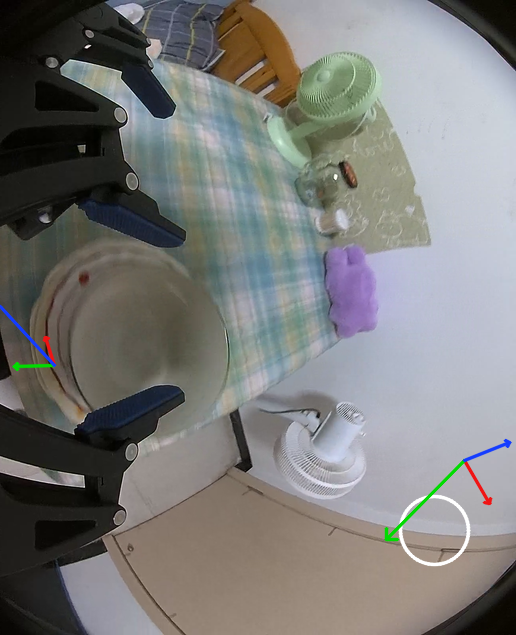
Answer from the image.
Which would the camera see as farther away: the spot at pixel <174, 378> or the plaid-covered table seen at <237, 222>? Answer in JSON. {"value": "plaid-covered table seen at <237, 222>"}
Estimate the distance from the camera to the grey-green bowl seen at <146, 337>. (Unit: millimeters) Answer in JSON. {"value_mm": 186}
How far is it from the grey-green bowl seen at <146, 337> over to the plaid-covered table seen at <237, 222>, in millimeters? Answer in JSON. {"value_mm": 286}
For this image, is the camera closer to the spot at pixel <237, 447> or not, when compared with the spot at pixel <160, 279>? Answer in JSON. {"value": false}
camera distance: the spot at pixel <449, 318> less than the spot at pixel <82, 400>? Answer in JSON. {"value": false}
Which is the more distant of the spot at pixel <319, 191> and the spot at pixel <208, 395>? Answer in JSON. {"value": "spot at pixel <319, 191>"}
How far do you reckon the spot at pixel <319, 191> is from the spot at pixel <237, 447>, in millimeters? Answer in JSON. {"value_mm": 1342}
